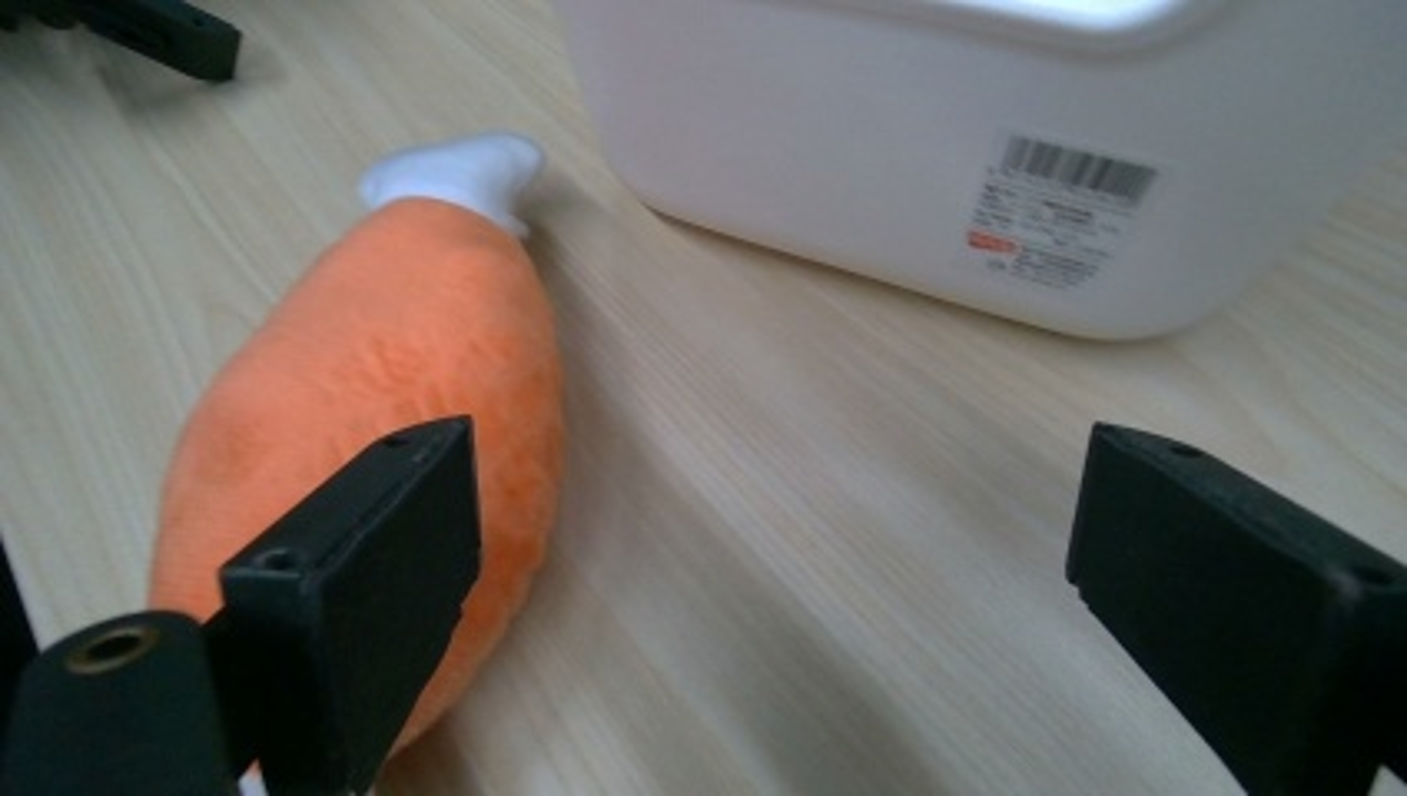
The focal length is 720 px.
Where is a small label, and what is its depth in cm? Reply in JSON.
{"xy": [1063, 194], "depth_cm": 13.2}
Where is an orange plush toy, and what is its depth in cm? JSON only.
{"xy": [403, 339], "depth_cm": 14.1}
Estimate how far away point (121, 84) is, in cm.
27.1
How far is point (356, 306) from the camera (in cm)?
14.6
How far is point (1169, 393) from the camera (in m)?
0.170
